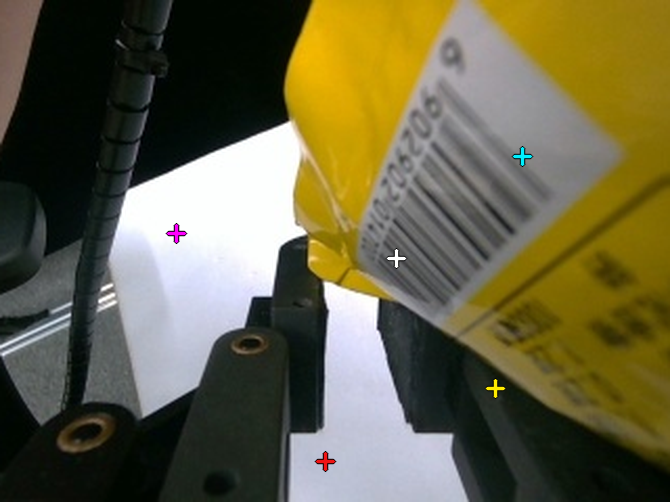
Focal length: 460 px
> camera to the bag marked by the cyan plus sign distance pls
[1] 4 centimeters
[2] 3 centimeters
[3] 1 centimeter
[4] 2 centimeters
1
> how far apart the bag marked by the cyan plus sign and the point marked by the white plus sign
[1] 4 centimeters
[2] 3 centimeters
2
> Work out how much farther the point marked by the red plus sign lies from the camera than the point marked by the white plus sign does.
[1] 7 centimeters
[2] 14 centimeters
2
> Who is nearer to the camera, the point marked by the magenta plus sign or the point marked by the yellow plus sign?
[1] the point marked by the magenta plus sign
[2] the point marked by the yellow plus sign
2
